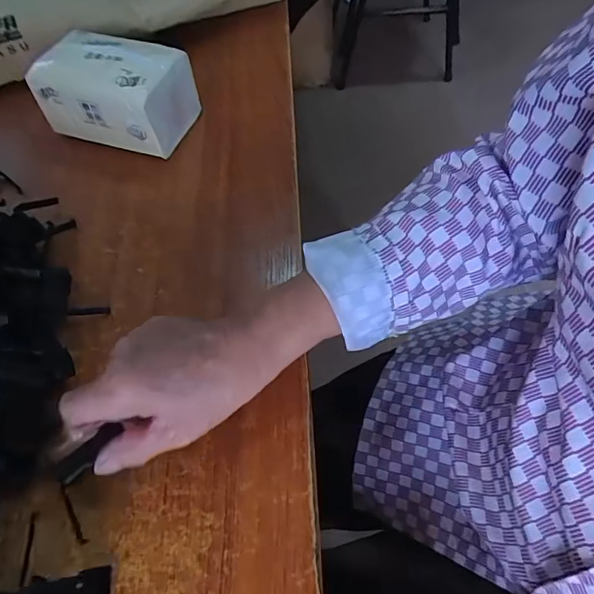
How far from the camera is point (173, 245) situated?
402 millimetres

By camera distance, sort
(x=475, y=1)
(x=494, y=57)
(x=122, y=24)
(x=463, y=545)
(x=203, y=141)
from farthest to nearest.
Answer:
(x=494, y=57) → (x=475, y=1) → (x=122, y=24) → (x=203, y=141) → (x=463, y=545)

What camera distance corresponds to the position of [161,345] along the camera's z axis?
276mm

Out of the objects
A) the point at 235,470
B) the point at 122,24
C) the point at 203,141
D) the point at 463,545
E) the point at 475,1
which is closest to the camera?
the point at 235,470

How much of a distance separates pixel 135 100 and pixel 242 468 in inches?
12.81

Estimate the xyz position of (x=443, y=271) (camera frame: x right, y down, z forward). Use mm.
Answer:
(96, -17, 302)

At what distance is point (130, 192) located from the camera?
17.16 inches

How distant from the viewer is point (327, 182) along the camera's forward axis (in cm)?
159.4

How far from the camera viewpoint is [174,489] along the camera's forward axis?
0.977ft

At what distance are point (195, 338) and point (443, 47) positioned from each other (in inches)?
56.64

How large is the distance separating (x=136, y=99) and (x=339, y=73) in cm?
116.3

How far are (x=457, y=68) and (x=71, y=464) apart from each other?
5.234 ft

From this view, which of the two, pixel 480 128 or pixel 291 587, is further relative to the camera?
pixel 480 128

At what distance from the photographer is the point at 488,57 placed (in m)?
1.522

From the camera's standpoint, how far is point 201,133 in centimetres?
48.4

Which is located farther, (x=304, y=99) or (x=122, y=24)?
(x=304, y=99)

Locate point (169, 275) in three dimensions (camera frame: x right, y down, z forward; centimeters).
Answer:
(-10.7, -1.8, 38.6)

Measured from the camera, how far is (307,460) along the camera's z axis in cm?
30.4

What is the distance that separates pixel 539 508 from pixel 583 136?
22.1cm

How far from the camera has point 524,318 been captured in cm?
38.5

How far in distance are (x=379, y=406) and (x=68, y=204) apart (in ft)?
1.154

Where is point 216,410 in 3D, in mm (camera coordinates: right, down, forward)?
(-49, 68, 276)

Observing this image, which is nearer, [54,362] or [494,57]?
[54,362]
